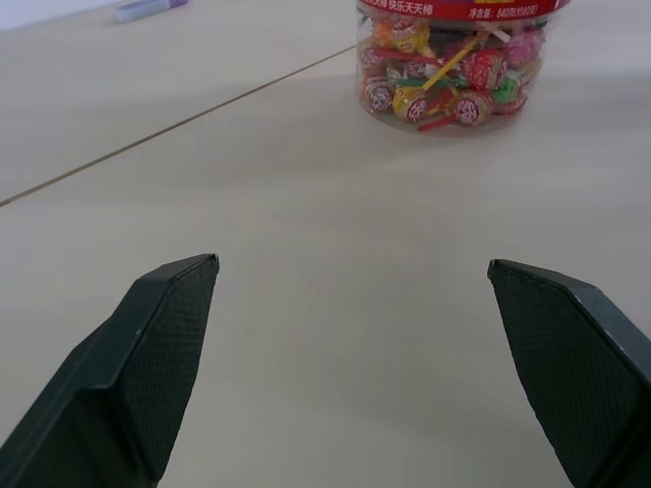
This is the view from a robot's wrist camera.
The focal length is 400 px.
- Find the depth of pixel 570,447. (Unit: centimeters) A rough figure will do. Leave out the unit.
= 7
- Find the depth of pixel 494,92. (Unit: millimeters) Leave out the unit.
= 271
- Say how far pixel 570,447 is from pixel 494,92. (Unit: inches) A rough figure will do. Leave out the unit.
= 10
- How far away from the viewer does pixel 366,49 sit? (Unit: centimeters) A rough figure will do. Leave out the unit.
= 30
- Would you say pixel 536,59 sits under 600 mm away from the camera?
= yes
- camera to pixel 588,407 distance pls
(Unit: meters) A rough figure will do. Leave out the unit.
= 0.06
